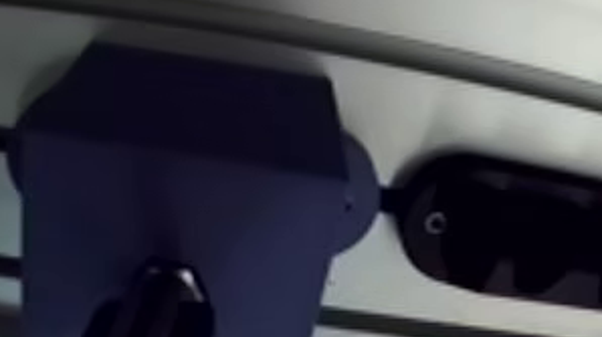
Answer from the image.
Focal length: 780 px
I'm trying to tell which is farther from the camera, the spot at (x=390, y=77) or the spot at (x=81, y=311).

The spot at (x=390, y=77)

Depth order question: does the spot at (x=249, y=39) come after the spot at (x=27, y=214) going away from the camera?

Yes

Could you estimate how far the spot at (x=213, y=116) is from the camera?

19.3 centimeters

Does the spot at (x=164, y=21) or the spot at (x=396, y=273) sit farther from the camera?

The spot at (x=396, y=273)

Work out how far the spot at (x=213, y=116) is from the spot at (x=81, y=311).

5.9 centimeters

Compute the norm of the vector from the spot at (x=390, y=77) to the spot at (x=396, y=273).

7.1 centimeters

